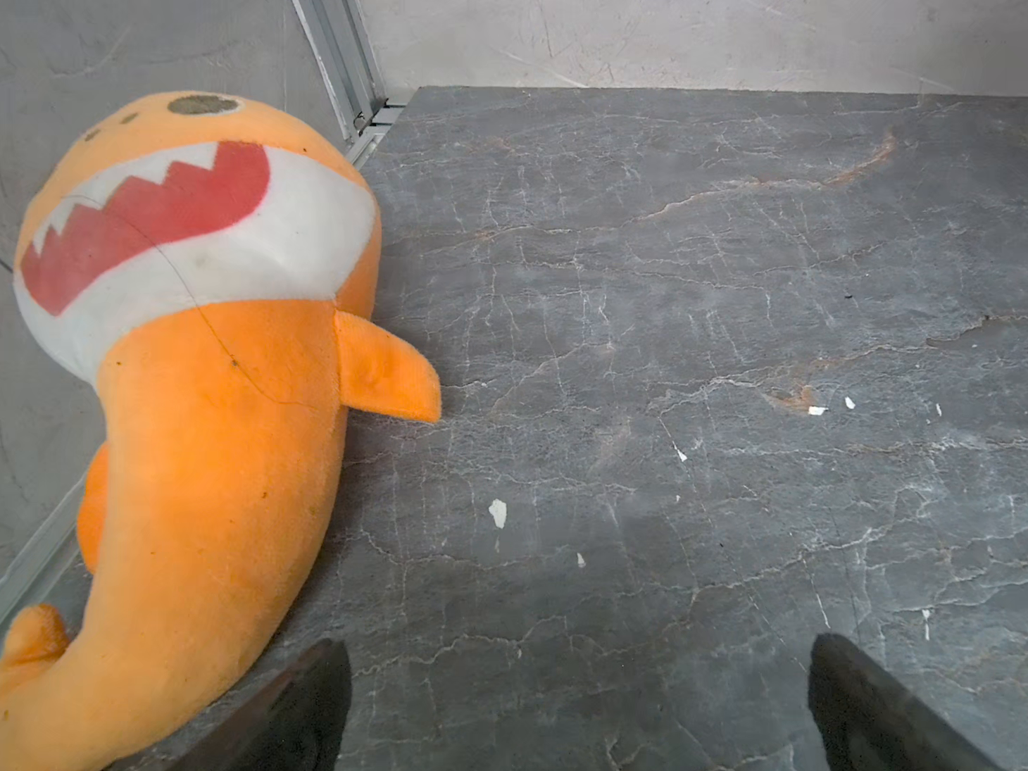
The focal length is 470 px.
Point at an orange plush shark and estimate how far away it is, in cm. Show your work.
Pixel: (216, 439)
Edge pixels: (200, 711), (243, 98)
Size in pixels = √((243 - 200)² + (711 - 98)²) = 615 px
Actual size ≈ 18.7 cm
Depth = focal length · actual size / size in pixels = 470 · 18.7 / 615 = 14.3 cm
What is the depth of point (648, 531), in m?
0.165
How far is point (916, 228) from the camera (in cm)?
24.9
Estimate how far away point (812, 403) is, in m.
0.191
